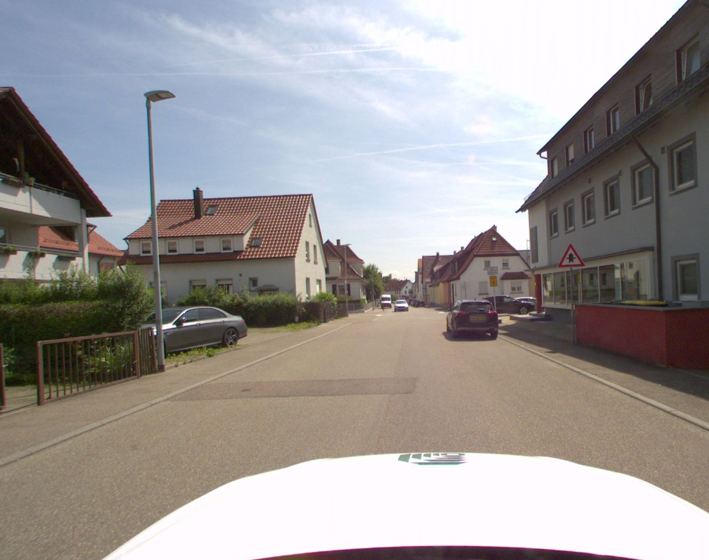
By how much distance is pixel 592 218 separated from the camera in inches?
628

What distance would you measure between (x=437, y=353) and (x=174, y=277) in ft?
75.4

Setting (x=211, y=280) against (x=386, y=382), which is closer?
(x=386, y=382)

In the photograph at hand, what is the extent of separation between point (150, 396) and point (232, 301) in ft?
60.2

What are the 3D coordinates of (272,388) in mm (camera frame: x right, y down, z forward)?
(-1427, 1968, 7785)

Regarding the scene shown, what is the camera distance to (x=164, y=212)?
33.4 m

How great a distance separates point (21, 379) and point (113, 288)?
2.50 metres

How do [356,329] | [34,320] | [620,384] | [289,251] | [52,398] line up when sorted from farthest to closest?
[289,251], [356,329], [34,320], [52,398], [620,384]

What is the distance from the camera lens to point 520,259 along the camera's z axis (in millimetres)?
44796

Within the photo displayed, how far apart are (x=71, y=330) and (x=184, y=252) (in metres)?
19.8

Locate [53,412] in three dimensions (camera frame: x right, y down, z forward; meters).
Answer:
(-4.31, 1.94, 6.84)

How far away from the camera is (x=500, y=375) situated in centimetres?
760

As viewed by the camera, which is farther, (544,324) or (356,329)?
(356,329)

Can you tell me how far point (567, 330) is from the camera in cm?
1477

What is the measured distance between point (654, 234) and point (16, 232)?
1045 inches

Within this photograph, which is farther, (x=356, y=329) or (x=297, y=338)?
(x=356, y=329)

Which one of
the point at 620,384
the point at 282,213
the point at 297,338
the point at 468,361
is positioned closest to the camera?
the point at 620,384

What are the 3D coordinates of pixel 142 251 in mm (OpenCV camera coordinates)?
(-13556, -1770, 30039)

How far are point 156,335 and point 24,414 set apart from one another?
345cm

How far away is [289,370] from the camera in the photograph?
971 cm

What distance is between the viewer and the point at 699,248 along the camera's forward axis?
31.6 feet

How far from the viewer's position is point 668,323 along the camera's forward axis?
716 centimetres

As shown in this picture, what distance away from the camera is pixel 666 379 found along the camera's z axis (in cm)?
616
